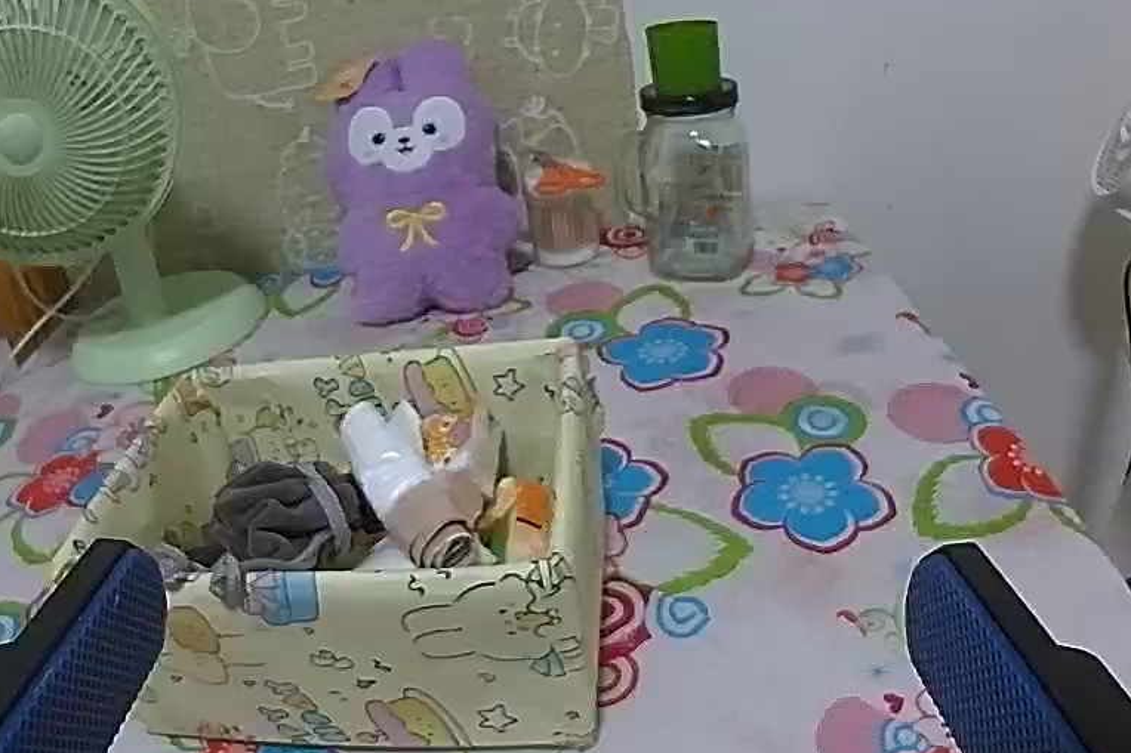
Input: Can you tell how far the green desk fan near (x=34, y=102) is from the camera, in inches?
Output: I'd estimate 20.3 inches.
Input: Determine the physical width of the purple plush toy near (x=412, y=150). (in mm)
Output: Approximately 127 millimetres.
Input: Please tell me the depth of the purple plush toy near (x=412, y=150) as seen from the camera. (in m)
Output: The camera is 0.666 metres from the purple plush toy near (x=412, y=150).
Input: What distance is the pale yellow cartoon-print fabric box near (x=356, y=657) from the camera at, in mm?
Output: It's roughly 289 millimetres from the lens.
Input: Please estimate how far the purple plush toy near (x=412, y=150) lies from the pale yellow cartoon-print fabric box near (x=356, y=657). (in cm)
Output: Approximately 44.3 centimetres.
